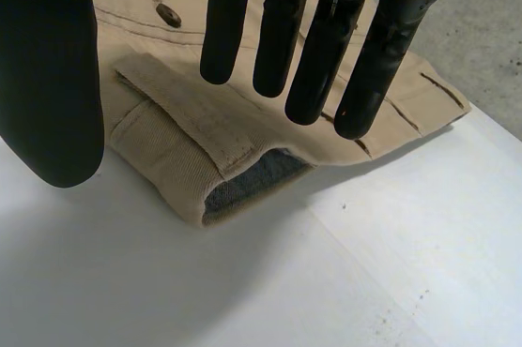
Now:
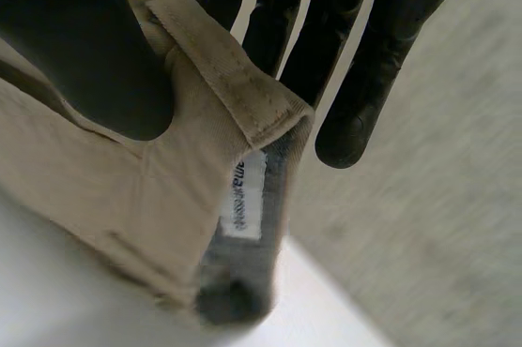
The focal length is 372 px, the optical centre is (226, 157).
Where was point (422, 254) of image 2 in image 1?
out of view
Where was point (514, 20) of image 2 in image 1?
out of view
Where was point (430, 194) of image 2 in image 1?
out of view
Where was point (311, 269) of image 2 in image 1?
[480, 113]
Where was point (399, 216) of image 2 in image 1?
out of view
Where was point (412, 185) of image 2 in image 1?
out of view
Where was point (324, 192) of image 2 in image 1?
[499, 20]
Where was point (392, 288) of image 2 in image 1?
out of view
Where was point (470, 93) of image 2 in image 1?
out of view
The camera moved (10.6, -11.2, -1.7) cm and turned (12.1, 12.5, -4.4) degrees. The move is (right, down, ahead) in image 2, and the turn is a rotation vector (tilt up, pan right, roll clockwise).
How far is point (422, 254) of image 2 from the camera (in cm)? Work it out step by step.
Same point in image 1: out of view, so can't triangulate
Depth ≈ 58.0 cm
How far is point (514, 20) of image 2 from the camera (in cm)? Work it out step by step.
Same point in image 1: out of view, so can't triangulate
Depth ≈ 52.5 cm
